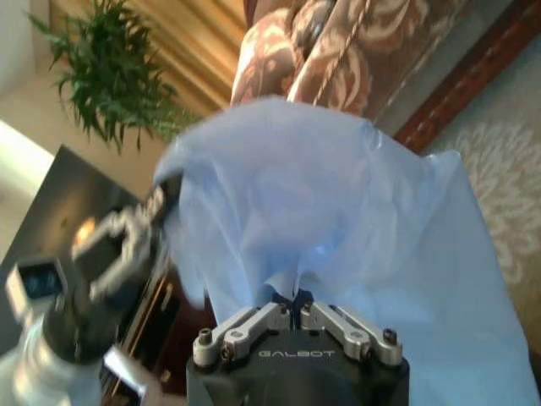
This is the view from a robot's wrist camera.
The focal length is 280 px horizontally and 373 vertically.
1. Please compute the straight-line distance between the point at x=89, y=71 and the point at x=407, y=72.
[A] 1.98 metres
[B] 3.68 metres
[A] 1.98 metres
2. Please compute the straight-line distance between the point at x=212, y=57 and the point at x=330, y=60.
[A] 4.36 metres
[B] 2.11 metres
[B] 2.11 metres
3. Please compute the straight-line distance between the point at x=226, y=38 and the point at x=218, y=32.
[A] 0.04 metres
[B] 0.08 metres
[B] 0.08 metres
4. What's the z-distance of the point at x=212, y=57 from the camera?
[A] 1.60 metres
[B] 2.56 metres
[B] 2.56 metres
5. depth from camera for the point at x=489, y=130
[A] 1.13 metres
[B] 0.48 metres
[C] 0.74 metres
[C] 0.74 metres
6. Depth estimate for the point at x=407, y=72, please.
[A] 3.15 metres
[B] 0.67 metres
[C] 0.31 metres
[D] 1.45 metres
[B] 0.67 metres
